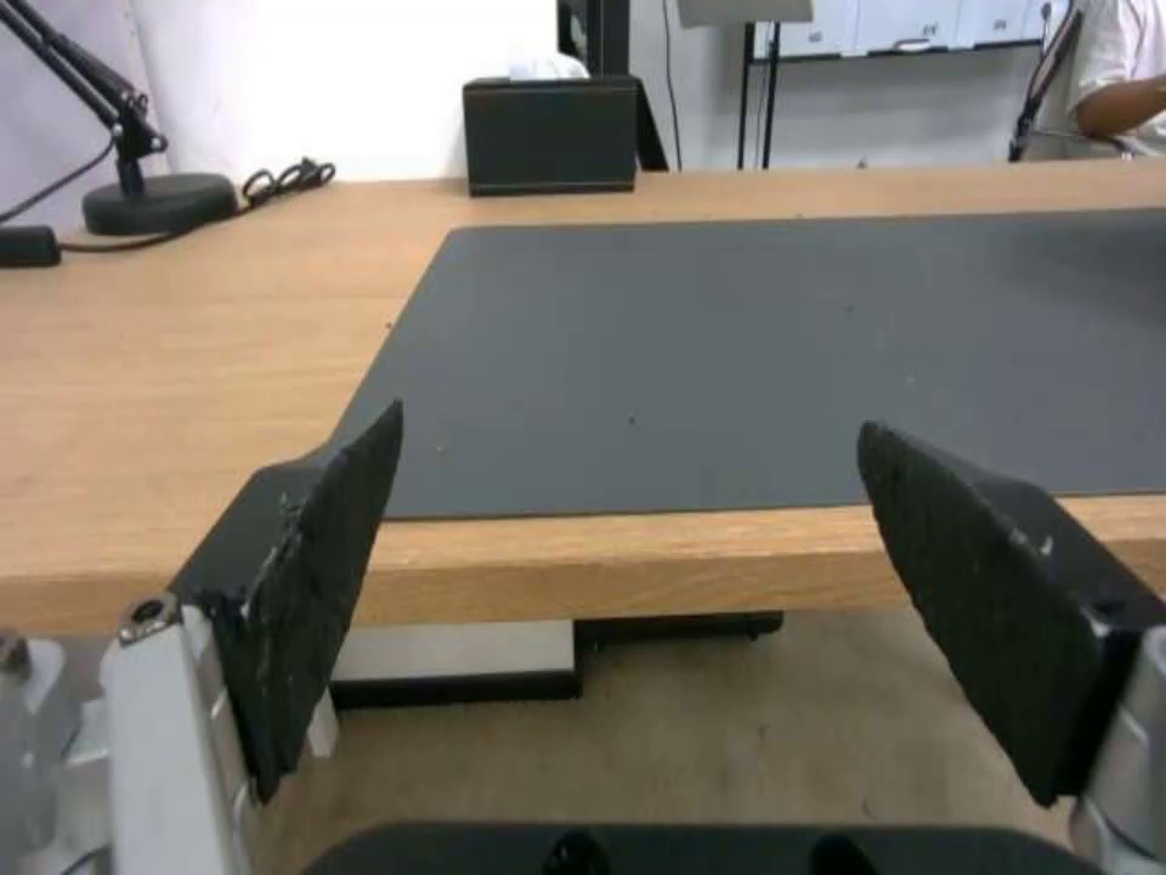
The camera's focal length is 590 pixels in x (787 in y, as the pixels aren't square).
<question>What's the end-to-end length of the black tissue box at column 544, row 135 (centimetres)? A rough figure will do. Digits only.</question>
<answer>20</answer>
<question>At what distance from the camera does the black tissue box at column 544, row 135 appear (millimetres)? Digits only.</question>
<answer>690</answer>
